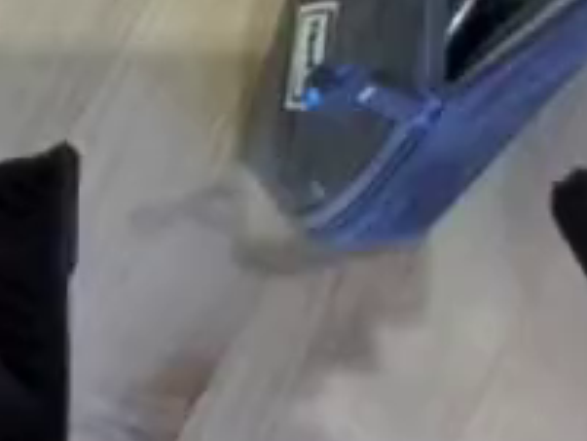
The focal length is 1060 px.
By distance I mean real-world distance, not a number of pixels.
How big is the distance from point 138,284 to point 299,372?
2.70 inches

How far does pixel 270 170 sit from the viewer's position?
1.305 ft

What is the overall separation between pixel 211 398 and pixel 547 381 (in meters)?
0.127

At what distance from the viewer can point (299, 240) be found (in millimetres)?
415

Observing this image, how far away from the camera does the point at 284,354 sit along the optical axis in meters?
0.415

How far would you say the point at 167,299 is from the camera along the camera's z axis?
406 mm

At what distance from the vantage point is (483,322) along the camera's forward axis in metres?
0.430

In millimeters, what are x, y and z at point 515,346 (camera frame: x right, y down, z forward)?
(81, 46, 433)

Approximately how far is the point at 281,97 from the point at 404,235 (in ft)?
0.215

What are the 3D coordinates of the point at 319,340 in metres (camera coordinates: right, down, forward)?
(0.008, 0.045, 0.418)

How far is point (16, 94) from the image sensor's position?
39.2 cm

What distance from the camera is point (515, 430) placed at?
1.423ft

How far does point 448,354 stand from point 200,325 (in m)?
0.094

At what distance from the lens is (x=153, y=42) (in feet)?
1.319

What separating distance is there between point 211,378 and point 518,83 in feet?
0.506

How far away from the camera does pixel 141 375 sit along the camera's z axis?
0.404 meters

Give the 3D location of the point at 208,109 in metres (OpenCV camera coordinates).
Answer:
(-0.032, -0.042, 0.407)

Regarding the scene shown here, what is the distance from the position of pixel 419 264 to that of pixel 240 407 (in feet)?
0.284
